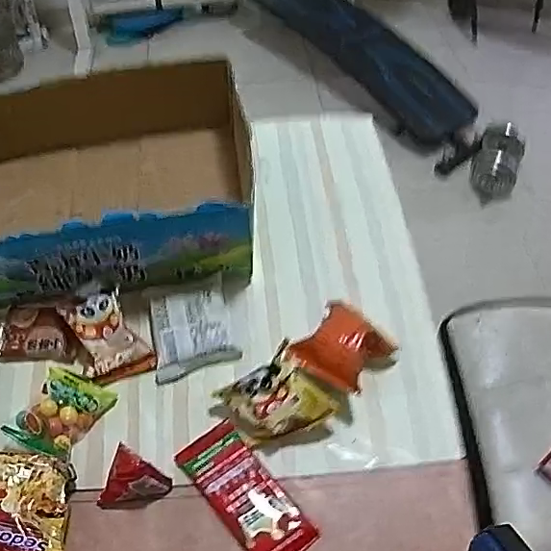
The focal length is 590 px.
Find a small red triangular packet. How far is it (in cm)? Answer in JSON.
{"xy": [133, 475], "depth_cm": 49.7}
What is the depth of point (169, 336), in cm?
58.3
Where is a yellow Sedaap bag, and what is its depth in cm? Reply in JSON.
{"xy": [2, 513], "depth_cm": 49.1}
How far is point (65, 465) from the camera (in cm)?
52.5
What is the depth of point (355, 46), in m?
1.717
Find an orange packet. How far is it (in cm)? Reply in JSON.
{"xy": [343, 344], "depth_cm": 53.3}
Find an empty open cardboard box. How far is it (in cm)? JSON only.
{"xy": [93, 186], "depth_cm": 70.5}
